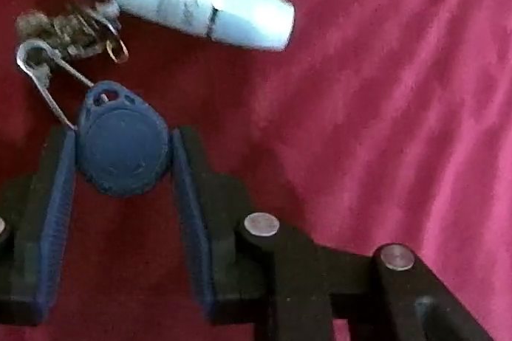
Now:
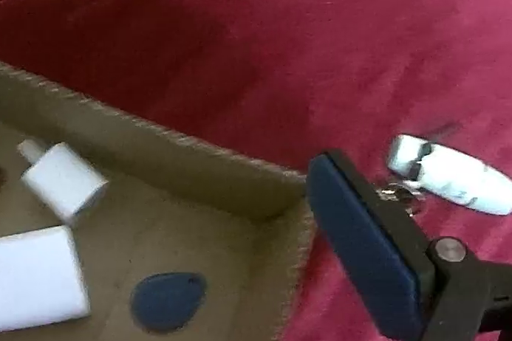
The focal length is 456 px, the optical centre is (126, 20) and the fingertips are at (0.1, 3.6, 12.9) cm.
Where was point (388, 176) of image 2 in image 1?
[87, 3]
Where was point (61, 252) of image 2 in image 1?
out of view
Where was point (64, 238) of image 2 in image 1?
out of view
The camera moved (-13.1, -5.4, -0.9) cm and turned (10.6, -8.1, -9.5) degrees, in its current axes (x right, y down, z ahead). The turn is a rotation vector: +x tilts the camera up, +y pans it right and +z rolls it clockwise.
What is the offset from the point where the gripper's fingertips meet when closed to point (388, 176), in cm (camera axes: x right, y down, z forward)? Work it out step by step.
Match in image 1: (87, 3)
Lens distortion: too large to triangulate
Estimated depth ≈ 20.4 cm
Right of the camera ≈ 14.0 cm
Down from the camera ≈ 8.3 cm
From the fingertips = (right, down, depth) − fingertips = (14.0, 8.3, 20.4) − (0.1, 3.6, 12.9) = (13.9, 4.7, 7.5) cm
If I closed now, would that point be between the fingertips? no
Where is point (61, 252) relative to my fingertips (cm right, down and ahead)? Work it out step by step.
Match in image 1: out of view, so can't triangulate
Estimated depth ≈ 17.2 cm
Right of the camera ≈ -2.7 cm
Down from the camera ≈ 9.7 cm
From the fingertips = (right, down, depth) − fingertips = (-2.7, 9.7, 17.2) − (0.1, 3.6, 12.9) = (-2.8, 6.1, 4.3) cm
If I closed now, would that point be between the fingertips? no
